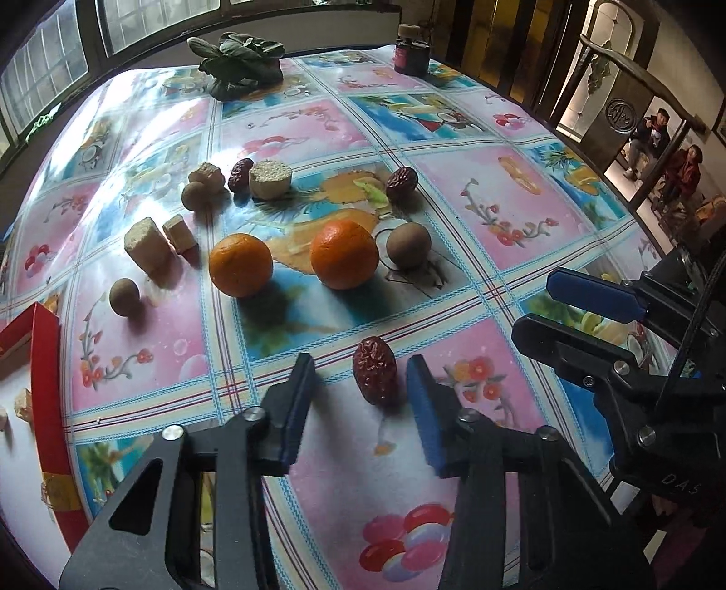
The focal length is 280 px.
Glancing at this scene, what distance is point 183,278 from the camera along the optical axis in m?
0.150

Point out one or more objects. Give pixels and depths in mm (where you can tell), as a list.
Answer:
- wrinkled dark-red dried date (375,376): 115 mm
- open red cardboard box (46,359)

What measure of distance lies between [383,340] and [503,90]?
1576 millimetres

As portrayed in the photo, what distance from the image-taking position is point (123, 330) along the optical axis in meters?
0.131

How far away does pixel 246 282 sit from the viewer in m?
0.130

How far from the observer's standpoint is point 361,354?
0.120 m

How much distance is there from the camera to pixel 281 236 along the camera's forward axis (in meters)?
0.166

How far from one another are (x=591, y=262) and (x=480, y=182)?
0.115 metres

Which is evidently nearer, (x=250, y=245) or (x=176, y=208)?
(x=250, y=245)

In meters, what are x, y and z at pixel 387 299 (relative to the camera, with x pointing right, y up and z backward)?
(0.015, -0.001, -0.148)

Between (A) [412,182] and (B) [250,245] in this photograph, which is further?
(A) [412,182]

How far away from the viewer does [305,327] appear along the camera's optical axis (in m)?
0.139

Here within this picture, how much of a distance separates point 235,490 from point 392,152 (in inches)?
9.54

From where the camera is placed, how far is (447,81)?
335mm

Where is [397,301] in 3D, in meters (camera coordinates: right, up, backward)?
(0.020, -0.003, -0.148)

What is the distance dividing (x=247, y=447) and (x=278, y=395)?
0.089ft

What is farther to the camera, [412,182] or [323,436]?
[412,182]

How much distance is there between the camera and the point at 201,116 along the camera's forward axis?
0.267 metres
